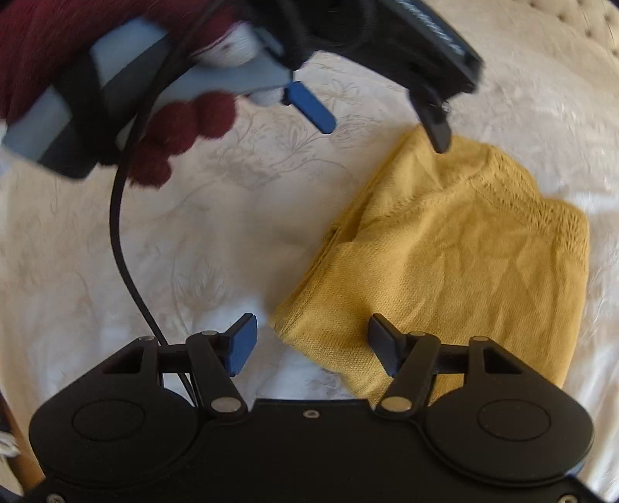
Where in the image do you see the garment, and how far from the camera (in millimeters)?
(464, 252), 175 millimeters

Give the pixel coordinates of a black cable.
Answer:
(117, 247)

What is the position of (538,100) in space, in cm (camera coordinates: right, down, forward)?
(38.6, -26.3, 32.8)

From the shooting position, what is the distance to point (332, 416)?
5.4 centimetres

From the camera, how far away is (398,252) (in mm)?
169

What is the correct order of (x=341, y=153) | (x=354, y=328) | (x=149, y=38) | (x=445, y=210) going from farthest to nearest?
1. (x=341, y=153)
2. (x=445, y=210)
3. (x=354, y=328)
4. (x=149, y=38)

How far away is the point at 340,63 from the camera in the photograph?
0.37m

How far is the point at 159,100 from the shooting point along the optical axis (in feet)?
0.28

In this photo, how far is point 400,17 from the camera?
75 mm

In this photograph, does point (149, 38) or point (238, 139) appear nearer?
point (149, 38)

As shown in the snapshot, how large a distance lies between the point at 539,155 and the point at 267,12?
0.33 metres

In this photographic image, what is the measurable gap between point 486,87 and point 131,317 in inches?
21.00

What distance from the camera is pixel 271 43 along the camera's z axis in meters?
0.09

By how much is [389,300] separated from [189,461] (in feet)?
0.46

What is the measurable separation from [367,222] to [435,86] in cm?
9.7

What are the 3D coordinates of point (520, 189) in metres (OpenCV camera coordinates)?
(0.178, -0.055, 0.197)

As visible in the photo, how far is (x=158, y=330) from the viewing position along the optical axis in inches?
6.97

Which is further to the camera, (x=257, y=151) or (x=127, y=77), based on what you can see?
(x=257, y=151)

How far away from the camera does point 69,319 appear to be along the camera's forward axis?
0.595ft
